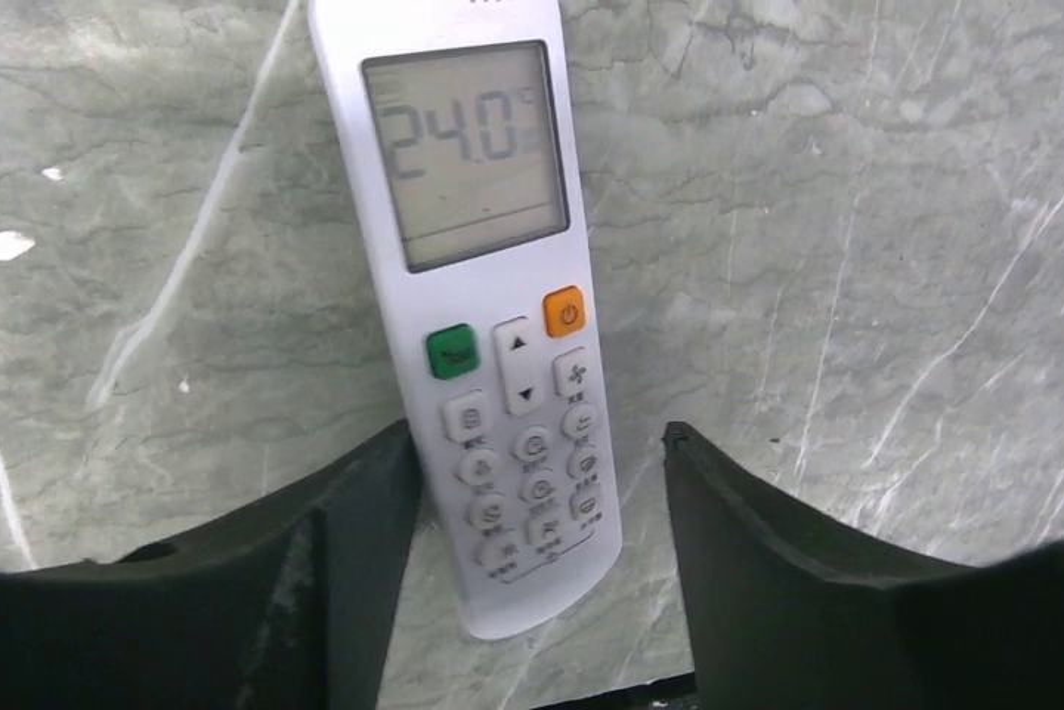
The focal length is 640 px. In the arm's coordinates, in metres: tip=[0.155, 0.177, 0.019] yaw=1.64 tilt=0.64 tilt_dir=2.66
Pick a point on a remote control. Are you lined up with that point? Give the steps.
Remote control: pixel (494, 318)
Going straight down, the gripper lands at: (539, 432)
Gap right in the image ≈ -0.012 m
Gap up in the image ≈ 0.031 m
Image right, in the arm's axes = (cos(yaw), sin(yaw)) = (cos(1.64), sin(1.64)) = (-0.069, 0.998)
Image up, in the arm's axes = (-sin(yaw), cos(yaw)) = (-0.998, -0.069)
Move = gap right × image right + gap up × image up = -0.012 × (-0.069, 0.998) + 0.031 × (-0.998, -0.069) = (-0.030, -0.014) m
Goal = tip + move = (0.155, 0.177) + (-0.030, -0.014) = (0.125, 0.163) m
Distance to move = √((-0.030)² + (-0.014)²) = 0.033 m
Lined up (within 0.02 m)? 0.033 ≥ 0.02, so no
